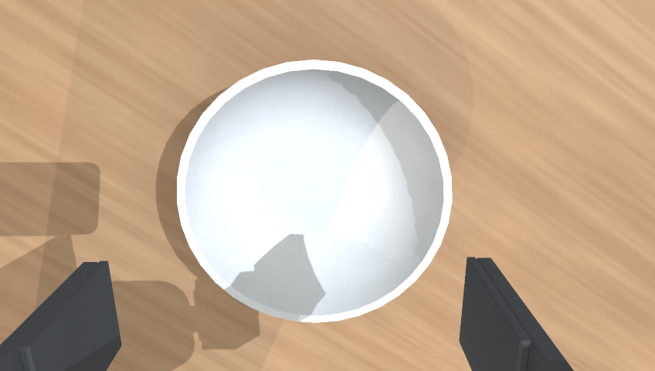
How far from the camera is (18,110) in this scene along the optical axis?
0.610ft

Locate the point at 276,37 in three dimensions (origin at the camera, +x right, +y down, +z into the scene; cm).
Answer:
(-1.9, -5.5, 17.9)

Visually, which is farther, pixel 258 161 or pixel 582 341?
pixel 582 341

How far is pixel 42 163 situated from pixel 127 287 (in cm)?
6.1

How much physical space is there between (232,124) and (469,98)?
9.0 cm

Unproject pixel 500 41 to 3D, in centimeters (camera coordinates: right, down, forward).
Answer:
(6.4, -5.4, 18.0)

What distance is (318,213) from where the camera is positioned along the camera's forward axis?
0.639ft

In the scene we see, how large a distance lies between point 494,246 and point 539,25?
3.51 inches

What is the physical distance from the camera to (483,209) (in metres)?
0.199

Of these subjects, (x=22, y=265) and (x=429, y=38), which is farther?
(x=22, y=265)

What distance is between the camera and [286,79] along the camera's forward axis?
16.3 cm

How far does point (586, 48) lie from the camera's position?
181mm

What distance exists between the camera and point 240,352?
8.57 inches

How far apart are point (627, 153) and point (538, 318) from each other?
0.261 ft

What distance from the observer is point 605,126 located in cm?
19.0

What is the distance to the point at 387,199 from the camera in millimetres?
191

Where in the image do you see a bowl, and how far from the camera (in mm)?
(314, 191), 192 mm

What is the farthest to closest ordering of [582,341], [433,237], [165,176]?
1. [582,341]
2. [165,176]
3. [433,237]
